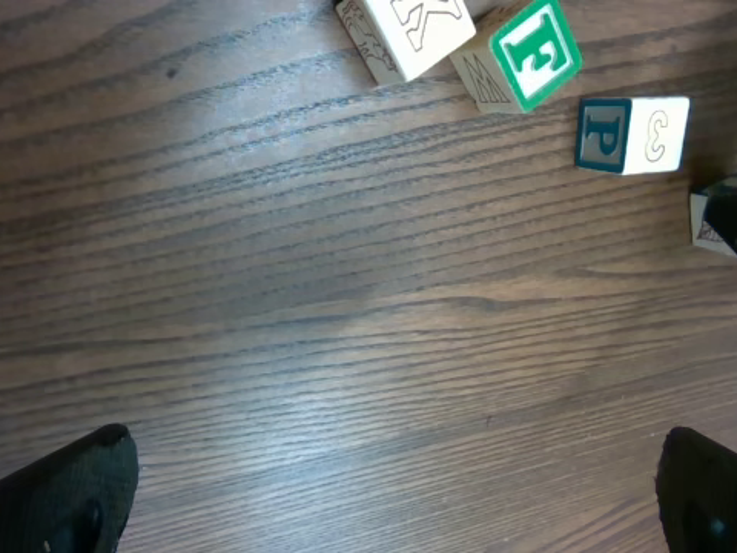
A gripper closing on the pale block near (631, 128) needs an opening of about 2.8 centimeters.
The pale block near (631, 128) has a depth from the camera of 19.4 centimeters.
